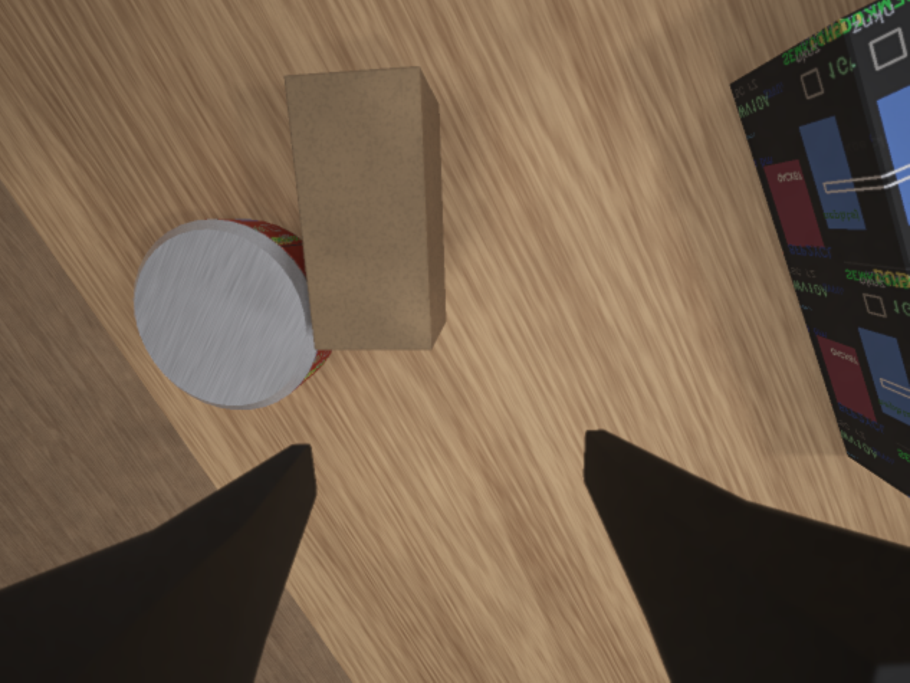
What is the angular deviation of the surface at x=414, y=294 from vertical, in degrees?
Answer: 90
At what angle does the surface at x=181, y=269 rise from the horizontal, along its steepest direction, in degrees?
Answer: 0
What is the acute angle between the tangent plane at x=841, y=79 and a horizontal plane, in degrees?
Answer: 90
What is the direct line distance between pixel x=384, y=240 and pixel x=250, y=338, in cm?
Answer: 7.8
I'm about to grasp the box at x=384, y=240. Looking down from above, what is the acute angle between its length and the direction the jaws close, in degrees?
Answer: 89
